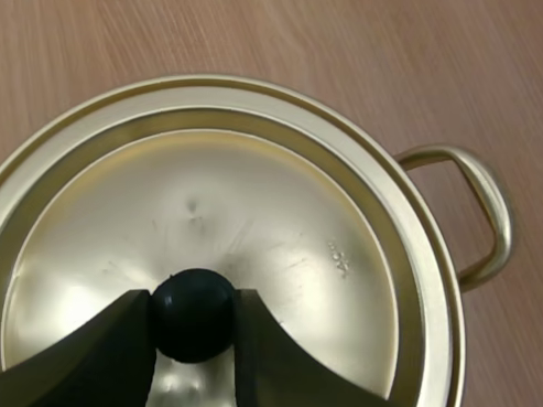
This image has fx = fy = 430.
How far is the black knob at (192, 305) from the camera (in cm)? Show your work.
True size: about 2.6 cm
Edge pixels: (192, 269), (192, 362)
Size in pixels = 362 - 269 = 93 px
Depth = focal length * true size / size in pixels = 430 * 2.6 / 93 = 12.0 cm
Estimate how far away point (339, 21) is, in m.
0.265
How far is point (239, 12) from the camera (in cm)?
26.4
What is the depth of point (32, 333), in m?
0.147
